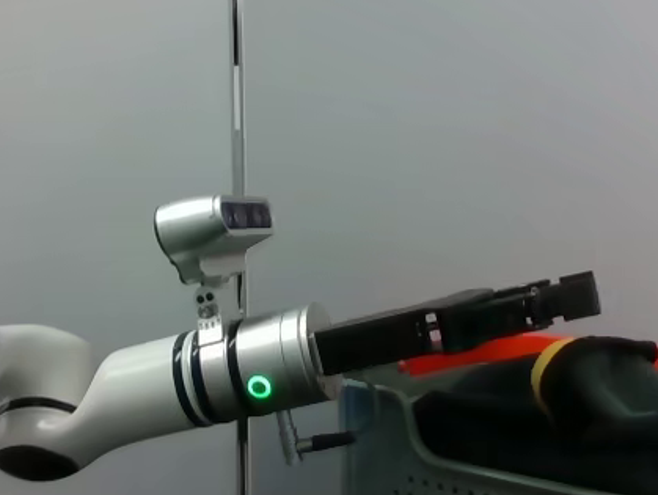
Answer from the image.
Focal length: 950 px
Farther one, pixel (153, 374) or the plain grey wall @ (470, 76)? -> The plain grey wall @ (470, 76).
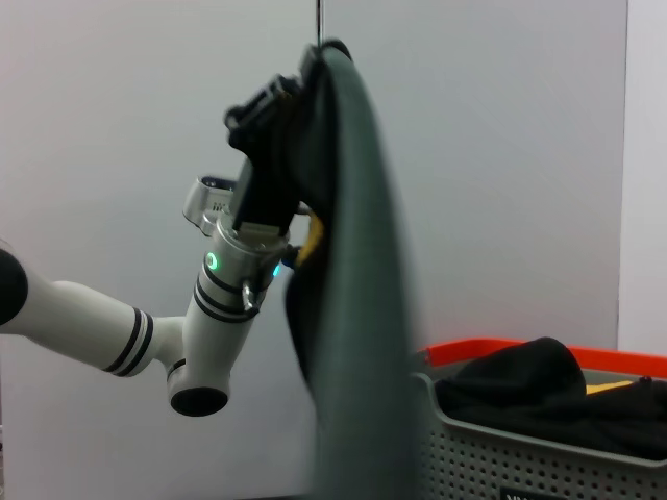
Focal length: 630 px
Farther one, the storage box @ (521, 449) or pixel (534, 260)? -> Pixel (534, 260).
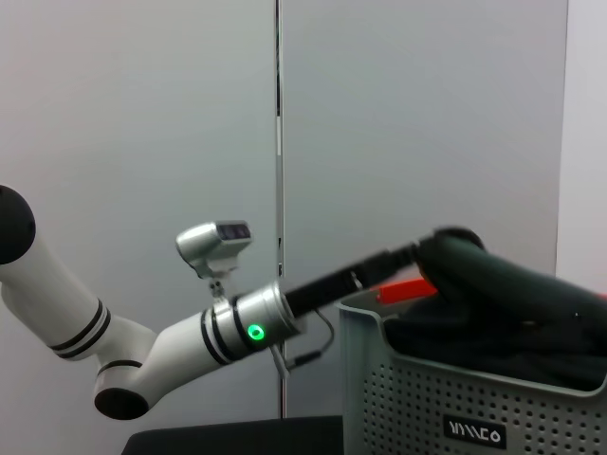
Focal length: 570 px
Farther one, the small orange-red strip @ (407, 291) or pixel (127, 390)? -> The small orange-red strip @ (407, 291).
